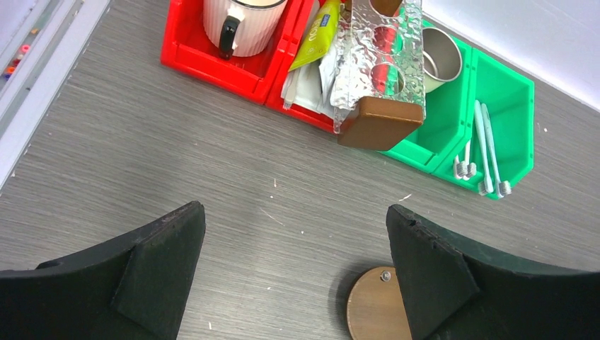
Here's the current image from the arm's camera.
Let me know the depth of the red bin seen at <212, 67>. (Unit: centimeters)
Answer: 33.2 centimeters
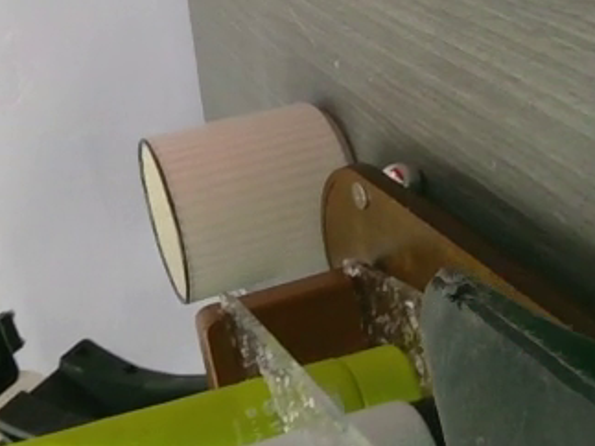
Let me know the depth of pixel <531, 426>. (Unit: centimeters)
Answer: 10.5 centimeters
